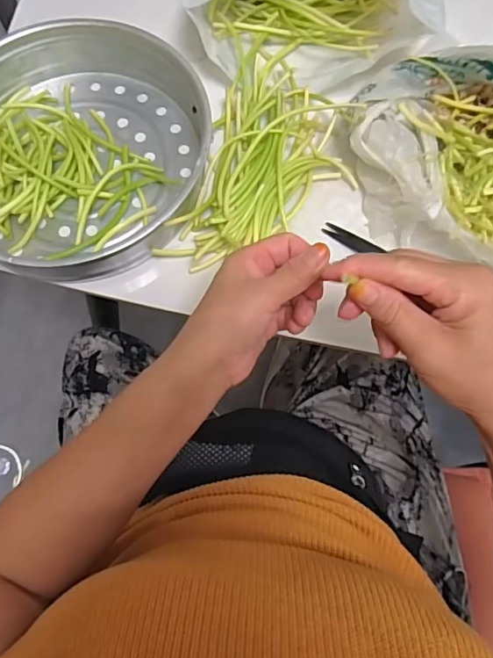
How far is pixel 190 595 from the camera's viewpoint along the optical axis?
0.839 feet

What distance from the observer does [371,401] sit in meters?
0.611

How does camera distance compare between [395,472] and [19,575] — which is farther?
[395,472]

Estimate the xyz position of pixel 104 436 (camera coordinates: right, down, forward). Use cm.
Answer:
(-9.2, 6.8, 31.7)

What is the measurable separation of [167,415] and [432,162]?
31.9cm

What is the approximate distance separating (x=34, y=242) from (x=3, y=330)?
0.830m

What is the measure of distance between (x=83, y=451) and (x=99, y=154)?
316 mm

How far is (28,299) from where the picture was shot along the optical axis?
121.1 cm

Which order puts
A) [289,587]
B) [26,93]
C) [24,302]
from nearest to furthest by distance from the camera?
[289,587] < [26,93] < [24,302]

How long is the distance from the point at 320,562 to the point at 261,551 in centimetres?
3.4

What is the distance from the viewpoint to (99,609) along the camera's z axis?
0.252 meters

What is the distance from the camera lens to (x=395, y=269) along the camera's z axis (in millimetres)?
279

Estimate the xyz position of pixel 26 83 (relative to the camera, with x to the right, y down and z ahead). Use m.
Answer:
(-0.239, -0.266, 0.510)

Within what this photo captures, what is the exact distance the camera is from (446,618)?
0.271 meters

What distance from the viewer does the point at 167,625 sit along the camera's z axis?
9.38 inches

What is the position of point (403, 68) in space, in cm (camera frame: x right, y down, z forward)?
(15.2, -25.5, 48.9)

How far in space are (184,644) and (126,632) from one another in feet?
0.089

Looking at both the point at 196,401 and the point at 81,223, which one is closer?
the point at 196,401

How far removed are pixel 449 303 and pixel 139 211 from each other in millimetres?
307

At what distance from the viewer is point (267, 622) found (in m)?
0.251

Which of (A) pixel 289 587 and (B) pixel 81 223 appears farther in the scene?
(B) pixel 81 223

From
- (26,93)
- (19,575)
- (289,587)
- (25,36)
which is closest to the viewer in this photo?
(289,587)

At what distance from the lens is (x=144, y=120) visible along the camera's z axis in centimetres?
51.0
